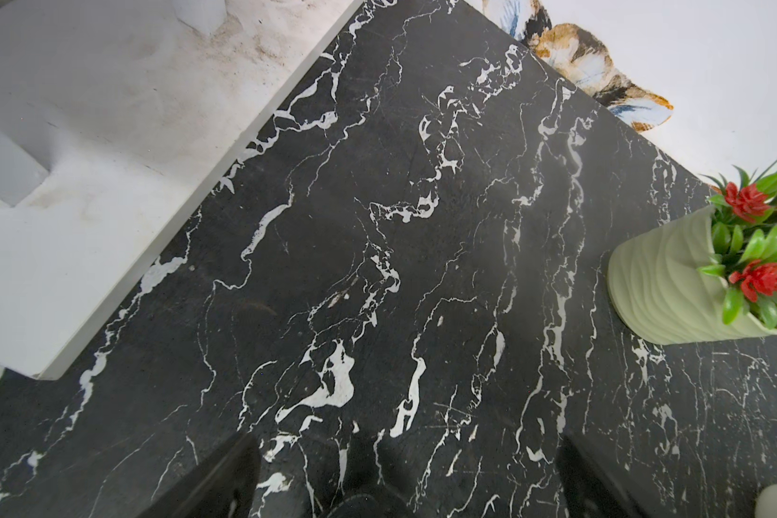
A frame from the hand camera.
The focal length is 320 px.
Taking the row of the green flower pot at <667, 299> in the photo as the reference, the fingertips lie below it.
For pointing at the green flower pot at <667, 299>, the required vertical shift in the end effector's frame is down.
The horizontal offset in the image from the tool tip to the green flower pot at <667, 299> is 8.2 inches right.
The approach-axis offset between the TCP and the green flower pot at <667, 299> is 6.1 inches.
